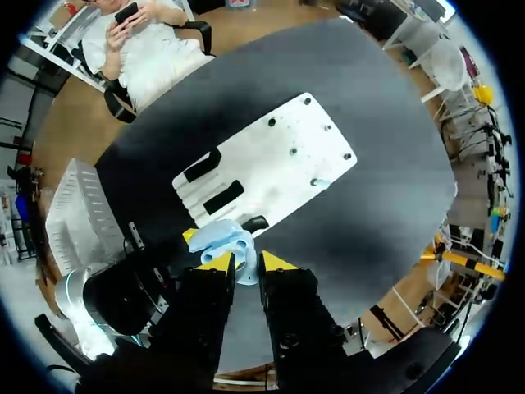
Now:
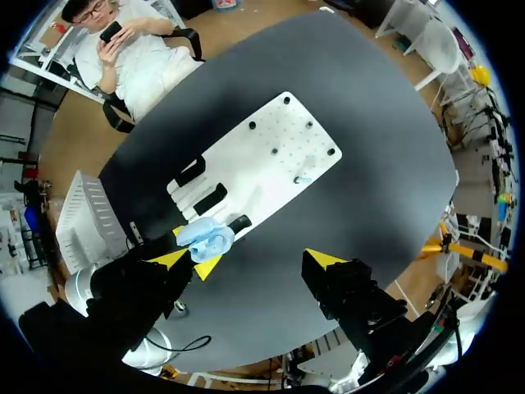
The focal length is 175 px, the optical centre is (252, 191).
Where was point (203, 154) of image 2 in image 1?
[218, 147]
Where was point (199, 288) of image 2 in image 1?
hidden
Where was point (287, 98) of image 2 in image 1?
[308, 99]
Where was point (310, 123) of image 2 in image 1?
[329, 126]
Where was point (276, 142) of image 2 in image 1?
[294, 142]
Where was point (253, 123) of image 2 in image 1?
[272, 120]
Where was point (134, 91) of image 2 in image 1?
[138, 80]
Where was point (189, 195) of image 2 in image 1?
[197, 192]
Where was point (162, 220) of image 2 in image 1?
[165, 217]
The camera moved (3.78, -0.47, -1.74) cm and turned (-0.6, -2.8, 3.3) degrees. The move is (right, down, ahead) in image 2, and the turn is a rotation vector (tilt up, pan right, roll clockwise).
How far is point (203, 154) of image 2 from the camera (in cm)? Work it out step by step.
In image 1: (218, 147)
Lens distortion: small
Without the rotation = (218, 147) rotated by (0.6, 2.8, -3.3) degrees = (224, 147)
Shift in x = 224 - 203 = 21 px
Pixels from centre = 224 - 252 = -28 px
Depth = (focal length × move right - pixels from centre × move ahead) / shift = (175 × 3.78 - (-28) × (-1.74)) / 21 = (661.5 - 48.72) / 21 = 612.78 / 21 = 29.2 cm
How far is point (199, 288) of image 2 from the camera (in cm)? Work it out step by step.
In image 1: hidden, so can't triangulate
Depth ≈ 30.6 cm
